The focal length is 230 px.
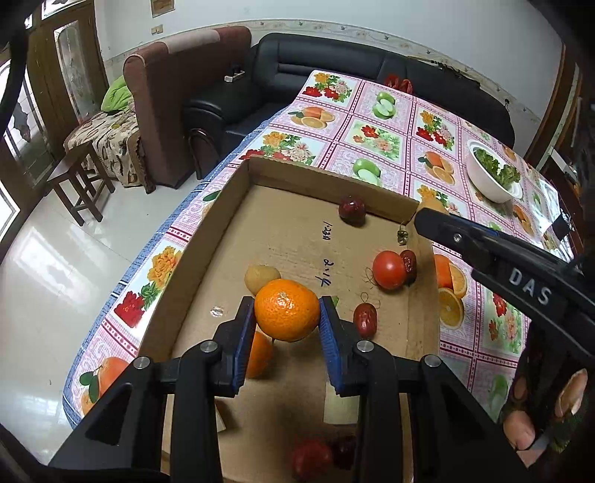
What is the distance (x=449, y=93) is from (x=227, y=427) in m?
1.65

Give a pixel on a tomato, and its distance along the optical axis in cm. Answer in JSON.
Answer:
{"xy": [389, 269], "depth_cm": 18.1}

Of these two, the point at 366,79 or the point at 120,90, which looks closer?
the point at 366,79

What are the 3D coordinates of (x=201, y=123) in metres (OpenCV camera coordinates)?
(-0.462, -0.657, 1.070)

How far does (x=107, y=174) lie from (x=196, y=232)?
69.57 inches

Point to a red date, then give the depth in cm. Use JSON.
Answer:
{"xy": [365, 320], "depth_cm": 16.3}

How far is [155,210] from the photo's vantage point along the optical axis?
1267mm

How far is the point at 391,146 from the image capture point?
1.120 ft

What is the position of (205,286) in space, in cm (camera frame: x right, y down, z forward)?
(-7.0, 3.7, 18.9)

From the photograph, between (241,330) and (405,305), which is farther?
(405,305)

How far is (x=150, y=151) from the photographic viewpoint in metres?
1.11

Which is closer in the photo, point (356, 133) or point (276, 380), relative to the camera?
point (276, 380)

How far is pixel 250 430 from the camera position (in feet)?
0.41

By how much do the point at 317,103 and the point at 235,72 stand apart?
1.21 meters

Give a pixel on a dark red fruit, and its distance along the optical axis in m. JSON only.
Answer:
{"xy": [351, 210], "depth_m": 0.227}

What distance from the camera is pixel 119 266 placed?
105.0 centimetres

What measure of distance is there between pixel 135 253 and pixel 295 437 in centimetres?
130.2

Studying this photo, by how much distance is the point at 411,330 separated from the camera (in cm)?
17.3

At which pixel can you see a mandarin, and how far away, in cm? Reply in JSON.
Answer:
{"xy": [286, 315], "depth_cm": 10.1}

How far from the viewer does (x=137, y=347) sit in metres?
0.15

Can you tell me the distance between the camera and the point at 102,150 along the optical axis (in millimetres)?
1163

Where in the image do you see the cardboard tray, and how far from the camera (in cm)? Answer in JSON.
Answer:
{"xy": [238, 197], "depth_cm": 23.8}
